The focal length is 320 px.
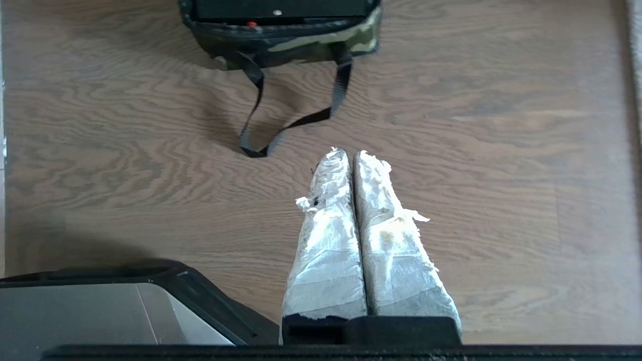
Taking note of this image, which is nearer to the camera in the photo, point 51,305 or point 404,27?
point 51,305

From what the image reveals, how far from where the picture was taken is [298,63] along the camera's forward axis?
1.967ft

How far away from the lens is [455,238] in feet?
1.86

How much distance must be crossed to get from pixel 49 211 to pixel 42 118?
186mm

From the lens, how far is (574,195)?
55.6 centimetres

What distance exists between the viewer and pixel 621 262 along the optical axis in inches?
21.74

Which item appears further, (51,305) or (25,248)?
(25,248)

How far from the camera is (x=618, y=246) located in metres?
0.55

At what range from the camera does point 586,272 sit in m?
0.56

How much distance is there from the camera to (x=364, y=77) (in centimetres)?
58.9

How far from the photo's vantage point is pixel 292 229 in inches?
23.22

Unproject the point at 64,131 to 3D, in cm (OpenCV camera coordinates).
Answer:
(-50.4, -10.5, 63.5)

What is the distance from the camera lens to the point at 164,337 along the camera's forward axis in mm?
367

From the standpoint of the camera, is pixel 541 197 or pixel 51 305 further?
pixel 541 197

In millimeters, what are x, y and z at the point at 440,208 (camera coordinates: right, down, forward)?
(208, 43, 571)

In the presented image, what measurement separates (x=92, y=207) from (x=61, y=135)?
0.16 metres

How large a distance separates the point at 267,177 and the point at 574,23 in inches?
23.82

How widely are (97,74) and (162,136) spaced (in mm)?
184

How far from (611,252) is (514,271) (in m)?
0.17

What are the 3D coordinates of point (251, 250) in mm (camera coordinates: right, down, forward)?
(-129, 121, 597)

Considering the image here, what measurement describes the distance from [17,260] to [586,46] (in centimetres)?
112.8
